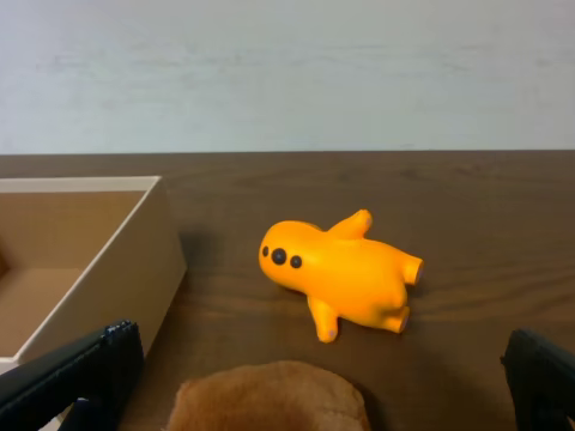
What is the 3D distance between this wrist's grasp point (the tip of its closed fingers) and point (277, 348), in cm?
21.8

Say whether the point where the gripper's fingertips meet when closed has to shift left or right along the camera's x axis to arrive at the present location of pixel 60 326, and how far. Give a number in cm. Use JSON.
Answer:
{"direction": "left", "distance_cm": 12.6}

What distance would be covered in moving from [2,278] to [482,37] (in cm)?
62.5

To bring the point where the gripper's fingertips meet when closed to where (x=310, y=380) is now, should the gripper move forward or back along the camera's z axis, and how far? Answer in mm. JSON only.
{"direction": "forward", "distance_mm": 95}

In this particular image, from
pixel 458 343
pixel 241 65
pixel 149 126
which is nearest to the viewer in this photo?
pixel 458 343

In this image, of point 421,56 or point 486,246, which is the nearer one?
point 486,246

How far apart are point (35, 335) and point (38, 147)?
581mm

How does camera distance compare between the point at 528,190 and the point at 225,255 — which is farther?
the point at 528,190

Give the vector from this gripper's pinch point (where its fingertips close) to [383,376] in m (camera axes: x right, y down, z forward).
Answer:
(0.061, 0.080, 0.177)

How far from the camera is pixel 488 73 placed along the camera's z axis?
1.712ft

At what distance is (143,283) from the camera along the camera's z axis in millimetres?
302

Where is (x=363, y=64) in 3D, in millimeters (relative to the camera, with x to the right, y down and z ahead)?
(108, -213, 537)

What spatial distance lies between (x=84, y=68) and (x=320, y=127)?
0.355m

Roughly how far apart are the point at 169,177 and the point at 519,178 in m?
0.484

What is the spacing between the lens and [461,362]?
274 millimetres

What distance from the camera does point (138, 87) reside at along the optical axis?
59.3 centimetres

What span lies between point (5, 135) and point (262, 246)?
0.574m

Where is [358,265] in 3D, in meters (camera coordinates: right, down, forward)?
(0.053, 0.037, 0.286)

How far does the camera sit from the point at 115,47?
1.856 feet

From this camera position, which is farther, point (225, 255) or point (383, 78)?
point (383, 78)

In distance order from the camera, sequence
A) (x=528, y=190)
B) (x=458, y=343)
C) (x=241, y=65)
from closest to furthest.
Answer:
(x=458, y=343) → (x=528, y=190) → (x=241, y=65)

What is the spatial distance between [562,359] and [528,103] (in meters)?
0.585

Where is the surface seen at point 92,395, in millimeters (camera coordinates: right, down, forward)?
(-39, 37, 82)

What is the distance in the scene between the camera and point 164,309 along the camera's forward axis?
0.340 meters

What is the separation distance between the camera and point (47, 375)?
0.072 meters

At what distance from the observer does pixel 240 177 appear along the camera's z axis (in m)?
0.554

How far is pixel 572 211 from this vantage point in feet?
1.389
